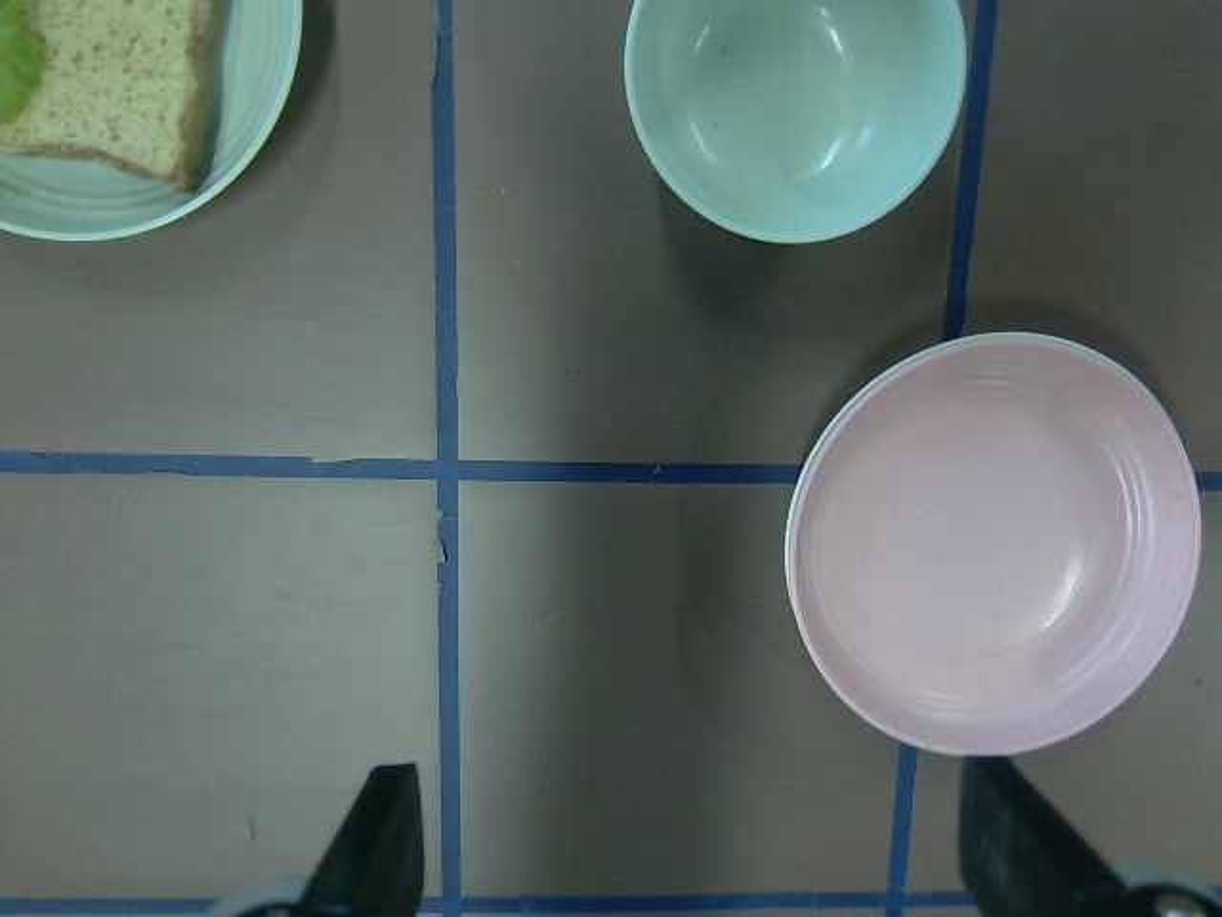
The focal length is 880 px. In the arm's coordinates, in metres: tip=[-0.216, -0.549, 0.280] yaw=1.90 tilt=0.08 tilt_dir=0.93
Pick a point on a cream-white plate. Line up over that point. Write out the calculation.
Cream-white plate: at (52, 199)
Going straight down, the gripper lands at: (614, 480)
Gap right in the image ≈ -0.247 m
Gap up in the image ≈ 0.134 m
Image right, in the arm's axes = (cos(yaw), sin(yaw)) = (cos(1.90), sin(1.90)) = (-0.323, 0.946)
Image up, in the arm's axes = (-sin(yaw), cos(yaw)) = (-0.946, -0.323)
Move = gap right × image right + gap up × image up = -0.247 × (-0.323, 0.946) + 0.134 × (-0.946, -0.323) = (-0.047, -0.277) m
Goal = tip + move = (-0.216, -0.549) + (-0.047, -0.277) = (-0.263, -0.826) m
Distance to move = √((-0.047)² + (-0.277)²) = 0.281 m
Lined up before the move (within 0.02 m)? 0.281 ≥ 0.02, so no
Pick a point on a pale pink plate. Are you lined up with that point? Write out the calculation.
Pale pink plate: at (995, 526)
Going straight down, the gripper lands at: (614, 480)
Gap right in the image ≈ 0.189 m
Gap up in the image ≈ -0.025 m
Image right, in the arm's axes = (cos(yaw), sin(yaw)) = (cos(1.90), sin(1.90)) = (-0.323, 0.946)
Image up, in the arm's axes = (-sin(yaw), cos(yaw)) = (-0.946, -0.323)
Move = gap right × image right + gap up × image up = 0.189 × (-0.323, 0.946) + (-0.025) × (-0.946, -0.323) = (-0.037, 0.187) m
Goal = tip + move = (-0.216, -0.549) + (-0.037, 0.187) = (-0.253, -0.362) m
Distance to move = √((-0.037)² + 0.187²) = 0.191 m
Lined up (within 0.02 m)? 0.191 ≥ 0.02, so no
